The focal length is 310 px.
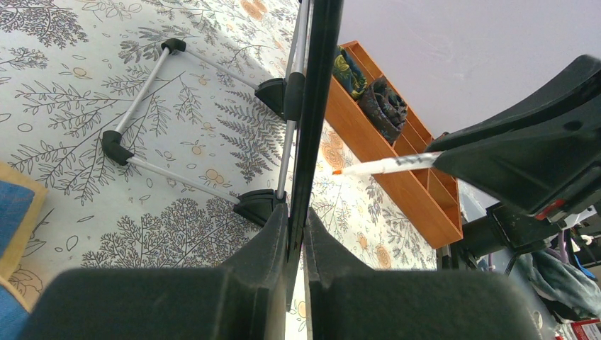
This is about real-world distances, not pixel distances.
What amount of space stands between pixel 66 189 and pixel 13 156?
0.031 metres

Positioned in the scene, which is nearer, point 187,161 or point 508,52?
point 187,161

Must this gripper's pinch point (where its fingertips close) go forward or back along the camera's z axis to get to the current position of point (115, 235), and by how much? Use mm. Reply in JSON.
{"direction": "forward", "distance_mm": 34}

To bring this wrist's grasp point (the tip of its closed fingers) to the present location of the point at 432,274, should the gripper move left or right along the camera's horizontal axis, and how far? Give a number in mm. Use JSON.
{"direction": "right", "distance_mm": 17}

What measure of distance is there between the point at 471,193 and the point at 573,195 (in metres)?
0.682

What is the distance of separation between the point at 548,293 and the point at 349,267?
2.670 feet

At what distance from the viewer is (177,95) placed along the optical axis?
278mm

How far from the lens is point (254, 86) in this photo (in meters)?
0.374

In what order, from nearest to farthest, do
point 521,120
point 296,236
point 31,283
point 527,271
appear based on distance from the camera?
point 296,236
point 31,283
point 521,120
point 527,271

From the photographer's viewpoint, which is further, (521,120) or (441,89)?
(441,89)

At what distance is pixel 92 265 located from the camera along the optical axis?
168mm

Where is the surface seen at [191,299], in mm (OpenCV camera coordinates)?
(-12, 13, 32)

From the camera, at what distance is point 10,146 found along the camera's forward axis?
0.555 ft

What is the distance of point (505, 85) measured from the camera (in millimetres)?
683

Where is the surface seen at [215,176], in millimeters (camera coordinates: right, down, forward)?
(-74, 3, 260)

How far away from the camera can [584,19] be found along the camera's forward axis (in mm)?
591

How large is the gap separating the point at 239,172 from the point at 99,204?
120mm

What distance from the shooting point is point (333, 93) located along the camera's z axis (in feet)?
1.443

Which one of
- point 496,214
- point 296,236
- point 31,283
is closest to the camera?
point 296,236

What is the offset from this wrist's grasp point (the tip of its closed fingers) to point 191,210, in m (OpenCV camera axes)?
(-0.081, 0.009, 0.079)

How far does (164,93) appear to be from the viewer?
0.880ft

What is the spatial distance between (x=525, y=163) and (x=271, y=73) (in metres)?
0.320

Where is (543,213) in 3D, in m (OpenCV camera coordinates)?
(0.175, 0.029, 0.218)

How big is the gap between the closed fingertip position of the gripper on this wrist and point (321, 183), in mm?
217

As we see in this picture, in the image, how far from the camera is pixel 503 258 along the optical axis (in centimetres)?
61.9

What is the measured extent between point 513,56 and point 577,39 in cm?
10.8
